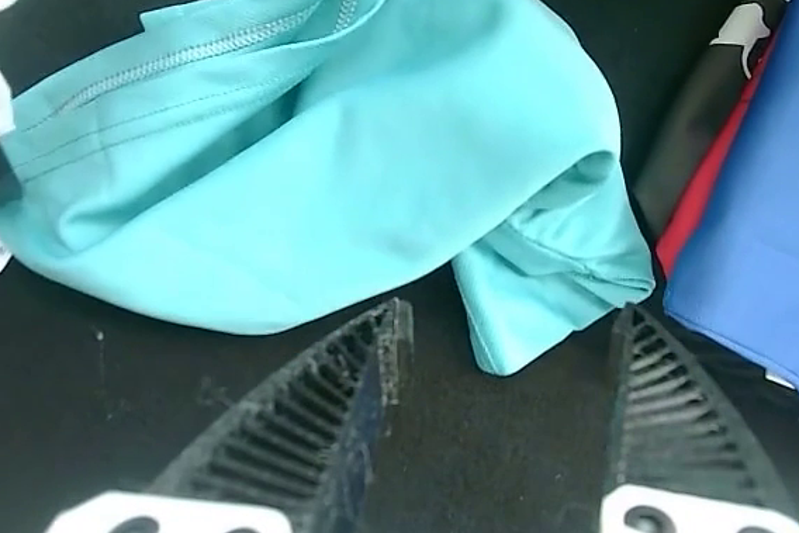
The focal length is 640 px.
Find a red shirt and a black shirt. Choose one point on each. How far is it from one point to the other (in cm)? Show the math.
Red shirt: pixel (705, 187), depth ≈ 26.6 cm
Black shirt: pixel (691, 118), depth ≈ 28.3 cm
Gap across the image ≈ 3.1 cm
Depth gap = 28.3 - 26.6 = 1.7 cm
Total distance = √(gap across the image² + depth gap²) = √(3.1² + 1.7²) = 3.5 cm
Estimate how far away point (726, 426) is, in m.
0.093
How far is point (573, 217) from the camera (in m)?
0.259
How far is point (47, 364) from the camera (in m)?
0.276
